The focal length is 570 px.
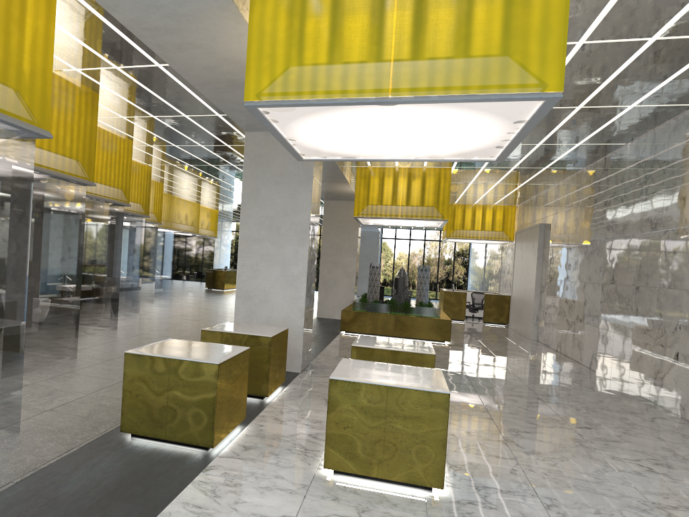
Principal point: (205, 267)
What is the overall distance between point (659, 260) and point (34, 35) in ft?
42.6

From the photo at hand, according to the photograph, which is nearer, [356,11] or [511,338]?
[356,11]

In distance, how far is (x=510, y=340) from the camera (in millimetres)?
21885

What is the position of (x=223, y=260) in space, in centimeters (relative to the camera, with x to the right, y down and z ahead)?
(171, -64, 5225)

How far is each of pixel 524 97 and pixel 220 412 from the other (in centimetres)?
481

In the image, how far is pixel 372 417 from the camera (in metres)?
6.43

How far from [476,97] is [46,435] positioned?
6.33 m

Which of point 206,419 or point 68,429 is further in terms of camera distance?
point 68,429

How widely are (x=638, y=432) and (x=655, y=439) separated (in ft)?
1.30

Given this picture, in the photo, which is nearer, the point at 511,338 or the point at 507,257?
the point at 511,338

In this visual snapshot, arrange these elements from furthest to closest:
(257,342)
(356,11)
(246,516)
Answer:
(257,342), (356,11), (246,516)

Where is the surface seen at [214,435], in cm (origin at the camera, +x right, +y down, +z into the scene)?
(12, 207, 707)

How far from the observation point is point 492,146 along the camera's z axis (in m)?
7.64

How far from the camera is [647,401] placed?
39.5 feet

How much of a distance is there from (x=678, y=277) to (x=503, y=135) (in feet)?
23.7

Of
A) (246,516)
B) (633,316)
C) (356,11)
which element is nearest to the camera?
(246,516)

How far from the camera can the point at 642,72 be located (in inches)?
369

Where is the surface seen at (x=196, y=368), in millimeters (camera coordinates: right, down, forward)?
(-106, 1255, 7119)

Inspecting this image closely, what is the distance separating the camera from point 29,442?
713cm

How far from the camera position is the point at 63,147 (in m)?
11.6

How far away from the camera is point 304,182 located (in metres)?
12.7

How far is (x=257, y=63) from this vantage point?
626cm

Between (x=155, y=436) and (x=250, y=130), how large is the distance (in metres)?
7.92
